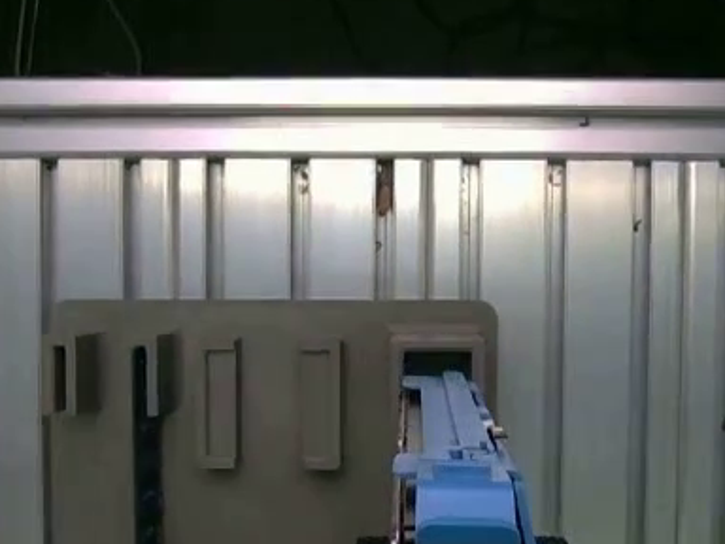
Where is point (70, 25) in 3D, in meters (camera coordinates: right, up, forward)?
(-0.470, 0.399, 1.241)

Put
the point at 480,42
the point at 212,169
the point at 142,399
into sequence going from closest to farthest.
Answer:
the point at 142,399, the point at 212,169, the point at 480,42

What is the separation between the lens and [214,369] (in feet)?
1.126

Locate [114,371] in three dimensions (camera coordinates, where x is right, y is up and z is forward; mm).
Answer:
(-115, -46, 354)

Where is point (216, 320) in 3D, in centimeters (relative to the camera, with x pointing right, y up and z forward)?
(-6.7, -2.2, 34.9)

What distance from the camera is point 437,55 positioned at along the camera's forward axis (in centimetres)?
119.1

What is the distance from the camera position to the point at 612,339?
0.345 meters

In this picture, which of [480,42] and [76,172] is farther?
[480,42]

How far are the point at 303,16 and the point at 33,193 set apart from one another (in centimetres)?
92.3

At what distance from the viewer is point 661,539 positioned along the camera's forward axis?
1.129 feet

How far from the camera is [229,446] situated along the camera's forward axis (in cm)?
34.2

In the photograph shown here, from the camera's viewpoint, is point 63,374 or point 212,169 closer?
point 63,374

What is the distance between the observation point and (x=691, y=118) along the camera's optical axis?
34.0 cm

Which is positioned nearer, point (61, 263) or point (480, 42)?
point (61, 263)

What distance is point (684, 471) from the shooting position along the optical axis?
0.344m

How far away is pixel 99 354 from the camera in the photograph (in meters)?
0.352

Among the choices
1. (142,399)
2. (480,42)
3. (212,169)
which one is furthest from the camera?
(480,42)

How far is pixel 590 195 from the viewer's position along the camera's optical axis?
34.5 centimetres

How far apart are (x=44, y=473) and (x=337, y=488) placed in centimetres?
14.3

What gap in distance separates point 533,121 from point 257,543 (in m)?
0.235

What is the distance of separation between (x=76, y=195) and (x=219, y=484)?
0.500ft

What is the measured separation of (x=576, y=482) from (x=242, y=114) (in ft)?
0.770

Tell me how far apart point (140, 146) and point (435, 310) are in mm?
159
